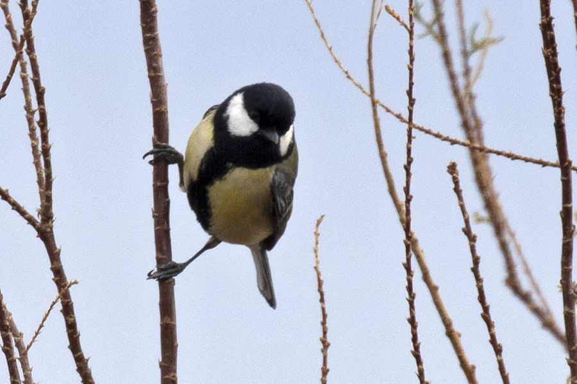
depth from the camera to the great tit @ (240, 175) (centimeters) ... 54.7
